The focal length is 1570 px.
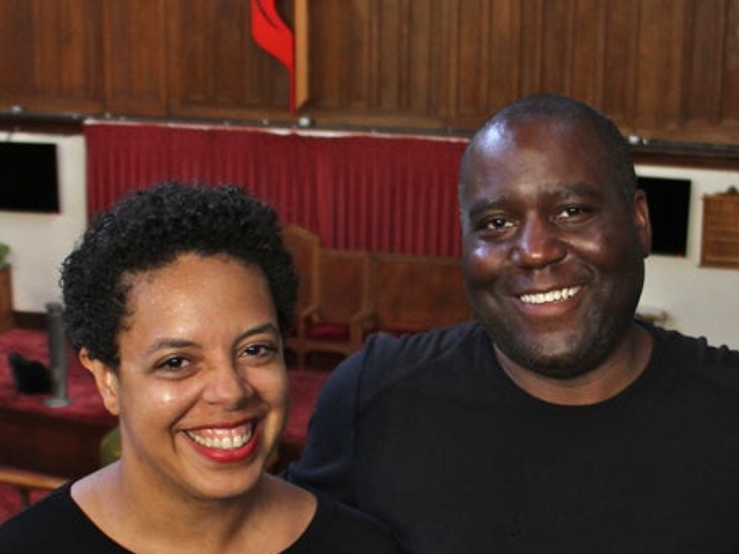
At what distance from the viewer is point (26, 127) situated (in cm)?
1373

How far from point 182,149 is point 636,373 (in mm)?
11662

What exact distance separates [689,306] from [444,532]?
1070cm

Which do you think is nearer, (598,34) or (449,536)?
(449,536)

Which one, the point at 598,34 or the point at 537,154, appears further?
the point at 598,34

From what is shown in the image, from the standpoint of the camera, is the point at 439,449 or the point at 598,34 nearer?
the point at 439,449

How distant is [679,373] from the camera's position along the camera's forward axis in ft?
6.10

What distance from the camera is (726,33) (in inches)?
470

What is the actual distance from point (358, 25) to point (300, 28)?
476 mm

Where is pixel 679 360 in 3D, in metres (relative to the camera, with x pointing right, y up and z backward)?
(0.37, -0.10, -1.87)

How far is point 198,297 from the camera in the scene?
5.29ft

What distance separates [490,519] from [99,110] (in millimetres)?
12188

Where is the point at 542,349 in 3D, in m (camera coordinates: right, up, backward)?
(0.20, -0.08, -1.83)

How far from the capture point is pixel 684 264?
39.7 ft

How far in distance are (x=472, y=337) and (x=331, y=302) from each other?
35.8ft

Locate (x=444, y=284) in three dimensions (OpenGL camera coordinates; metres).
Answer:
(0.61, -0.06, -12.58)

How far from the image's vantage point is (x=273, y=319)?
166 cm

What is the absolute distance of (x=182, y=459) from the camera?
62.2 inches

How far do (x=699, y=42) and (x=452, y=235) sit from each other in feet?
7.94

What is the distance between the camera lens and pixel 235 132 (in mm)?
13153

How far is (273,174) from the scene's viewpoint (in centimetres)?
1315
